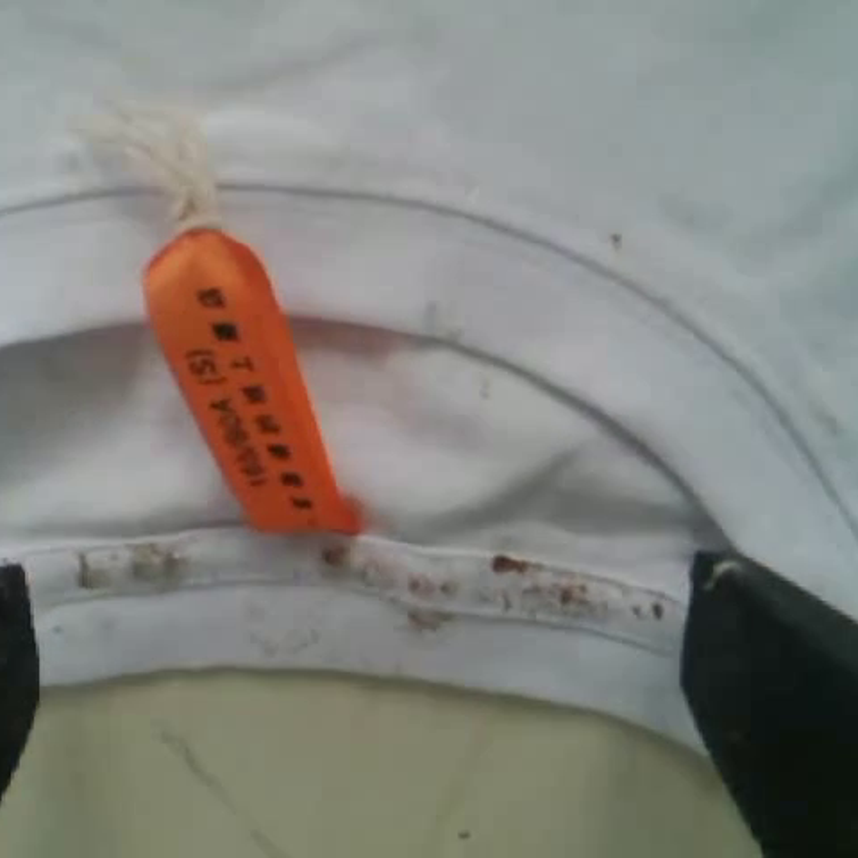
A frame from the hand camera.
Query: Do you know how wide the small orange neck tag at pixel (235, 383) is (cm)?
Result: 1.6 cm
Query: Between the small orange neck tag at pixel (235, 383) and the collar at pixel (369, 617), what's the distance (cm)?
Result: 5.1 cm
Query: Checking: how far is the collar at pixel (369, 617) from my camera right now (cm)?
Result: 14.7 cm
